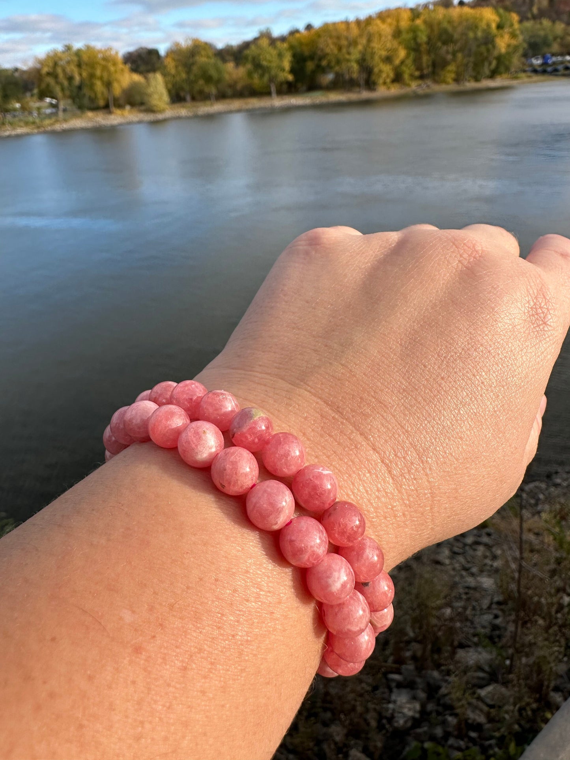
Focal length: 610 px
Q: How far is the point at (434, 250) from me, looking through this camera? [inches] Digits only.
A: 6.9
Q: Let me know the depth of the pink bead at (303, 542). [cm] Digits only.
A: 11.9
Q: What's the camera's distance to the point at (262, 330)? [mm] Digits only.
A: 170
